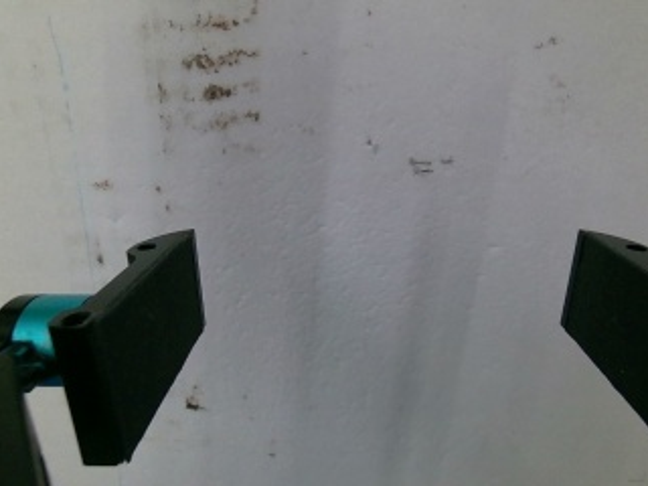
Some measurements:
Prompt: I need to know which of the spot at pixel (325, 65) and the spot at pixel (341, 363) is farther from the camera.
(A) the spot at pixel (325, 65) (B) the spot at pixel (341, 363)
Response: (B)

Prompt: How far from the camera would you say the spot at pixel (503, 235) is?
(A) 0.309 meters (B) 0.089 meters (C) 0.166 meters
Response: (C)

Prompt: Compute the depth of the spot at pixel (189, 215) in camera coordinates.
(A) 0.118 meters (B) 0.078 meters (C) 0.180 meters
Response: (C)

